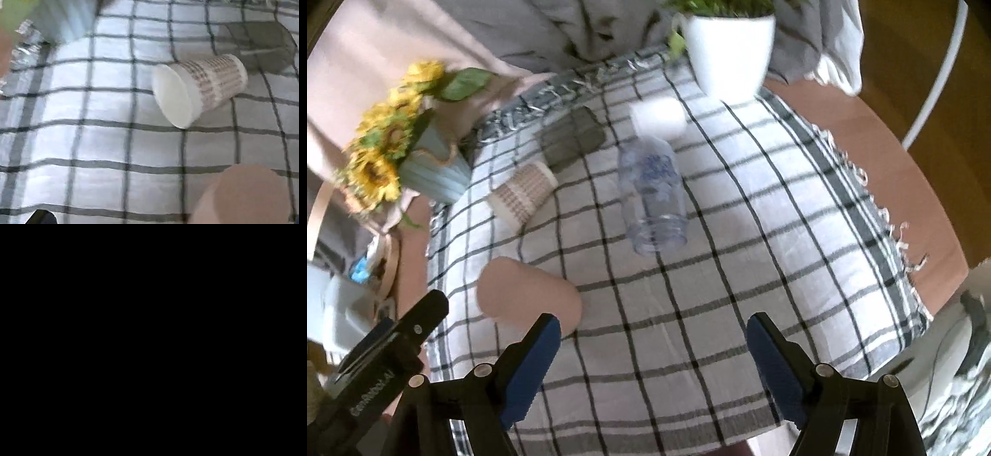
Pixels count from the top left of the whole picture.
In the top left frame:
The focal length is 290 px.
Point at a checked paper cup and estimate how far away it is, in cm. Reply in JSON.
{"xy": [200, 89], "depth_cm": 29.3}
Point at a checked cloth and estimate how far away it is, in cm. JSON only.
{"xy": [109, 187], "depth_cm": 29.2}
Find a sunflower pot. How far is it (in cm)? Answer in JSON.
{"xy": [57, 9], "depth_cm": 34.0}
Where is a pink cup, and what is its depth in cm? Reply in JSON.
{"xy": [238, 222], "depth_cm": 17.7}
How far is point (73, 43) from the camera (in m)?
0.406
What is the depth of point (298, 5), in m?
0.472
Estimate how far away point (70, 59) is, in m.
0.387
